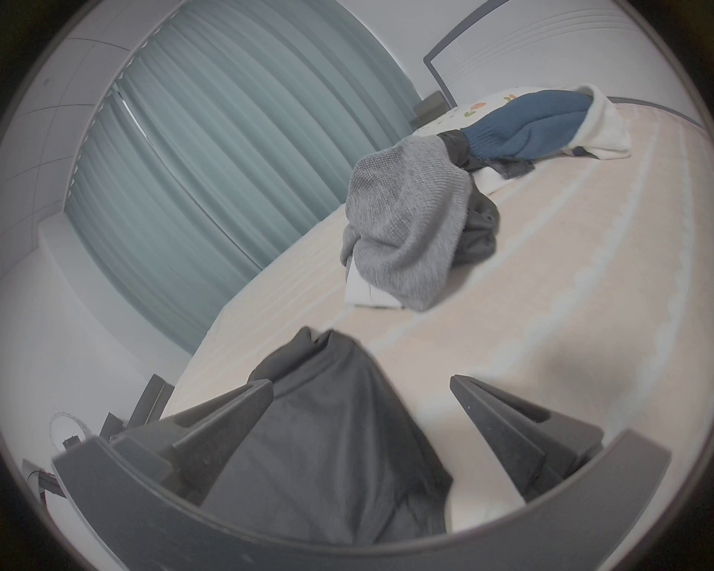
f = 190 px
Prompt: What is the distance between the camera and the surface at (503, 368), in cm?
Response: around 9.6 centimeters

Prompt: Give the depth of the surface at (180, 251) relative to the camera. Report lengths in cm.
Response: around 124.1 centimeters

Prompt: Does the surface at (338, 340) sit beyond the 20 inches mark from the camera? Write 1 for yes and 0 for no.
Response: 0

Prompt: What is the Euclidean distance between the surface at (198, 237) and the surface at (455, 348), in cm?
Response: around 175.6 centimeters

